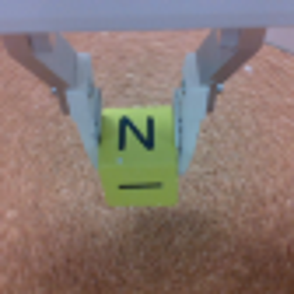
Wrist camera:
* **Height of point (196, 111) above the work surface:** 11 cm
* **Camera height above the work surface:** 22 cm
